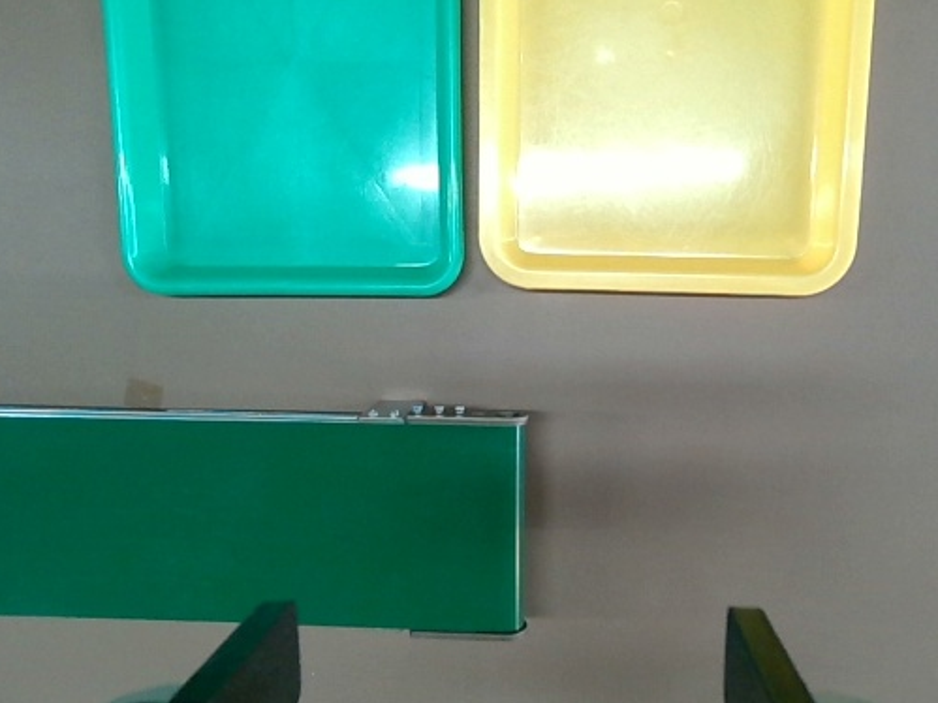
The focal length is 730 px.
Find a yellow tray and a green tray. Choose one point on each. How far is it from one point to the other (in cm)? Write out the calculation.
Yellow tray: pixel (677, 57), depth ≈ 51.7 cm
Green tray: pixel (284, 38), depth ≈ 52.6 cm
Gap across the image ≈ 28.5 cm
Depth gap = 52.6 − 51.7 = 0.9 cm
Straight-line distance = √(gap across the image² + depth gap²) = √(28.5² + 0.9²) = 28.5 cm
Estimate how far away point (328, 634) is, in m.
0.591
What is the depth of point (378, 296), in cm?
55.1
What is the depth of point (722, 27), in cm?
51.3
